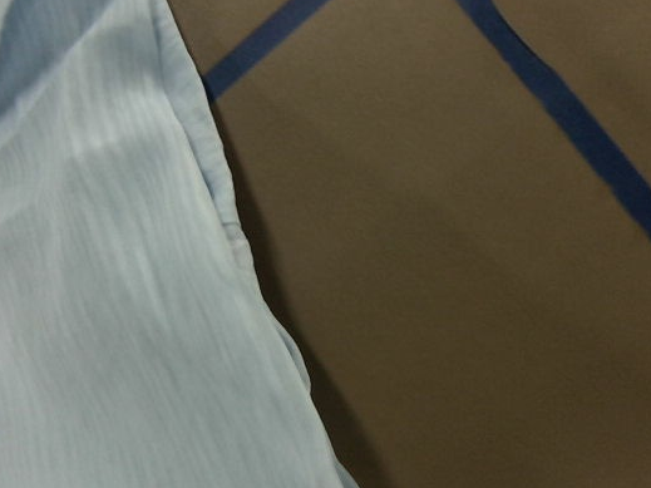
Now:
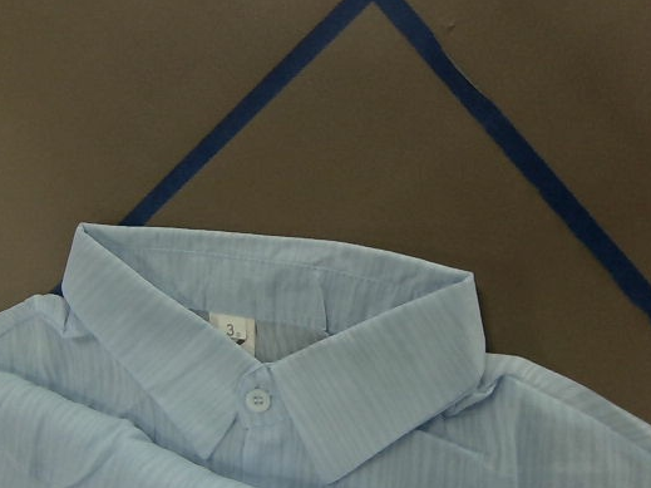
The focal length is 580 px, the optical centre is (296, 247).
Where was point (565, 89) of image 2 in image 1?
[649, 58]
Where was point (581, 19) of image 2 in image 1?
out of view
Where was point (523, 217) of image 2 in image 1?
[589, 221]
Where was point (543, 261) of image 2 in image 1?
[613, 279]
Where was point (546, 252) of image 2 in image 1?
[617, 268]
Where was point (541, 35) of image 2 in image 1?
out of view
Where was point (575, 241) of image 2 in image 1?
out of view
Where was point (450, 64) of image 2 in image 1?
[501, 20]
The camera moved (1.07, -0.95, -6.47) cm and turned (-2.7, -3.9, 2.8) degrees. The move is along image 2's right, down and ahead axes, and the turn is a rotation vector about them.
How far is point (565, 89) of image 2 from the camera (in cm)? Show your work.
Match in image 1: (649, 58)
Lens distortion: small
Without the rotation = (649, 58) rotated by (2.7, 3.9, -2.8) degrees = (701, -1)
Disparity in x = 701 - 565 = 136 px
Pixels from centre = 701 - 296 = 405 px
Depth = (focal length * move right - pixels from centre * move ahead) / disparity = (580 * 1.07 - 405 * (-6.47)) / 136 = (620.6 - (-2620.35)) / 136 = 3240.95 / 136 = 23.8 cm
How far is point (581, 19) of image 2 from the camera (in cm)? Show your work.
Match in image 1: out of view, so can't triangulate
Depth by eye ≈ 23.3 cm
